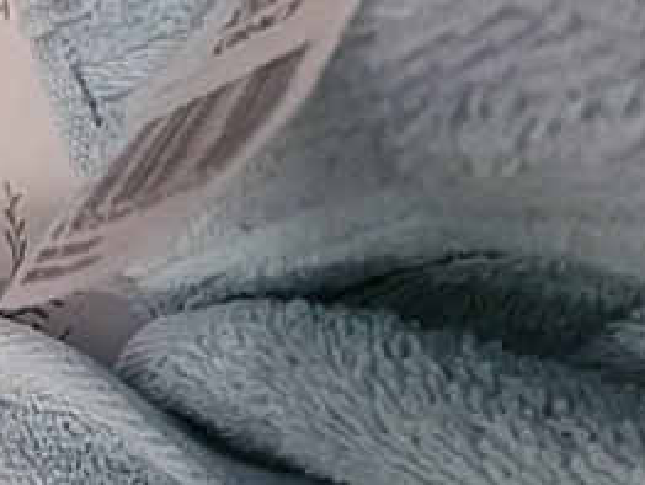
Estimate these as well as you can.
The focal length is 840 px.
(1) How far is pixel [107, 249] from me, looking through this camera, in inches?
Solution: 4 inches
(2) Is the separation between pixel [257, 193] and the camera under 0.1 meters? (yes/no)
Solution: Yes
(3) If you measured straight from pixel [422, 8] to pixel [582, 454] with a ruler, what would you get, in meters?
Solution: 0.04 meters
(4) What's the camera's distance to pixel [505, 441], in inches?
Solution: 3 inches
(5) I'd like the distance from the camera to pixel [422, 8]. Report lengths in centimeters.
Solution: 7 centimeters
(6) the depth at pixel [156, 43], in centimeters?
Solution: 10 centimeters
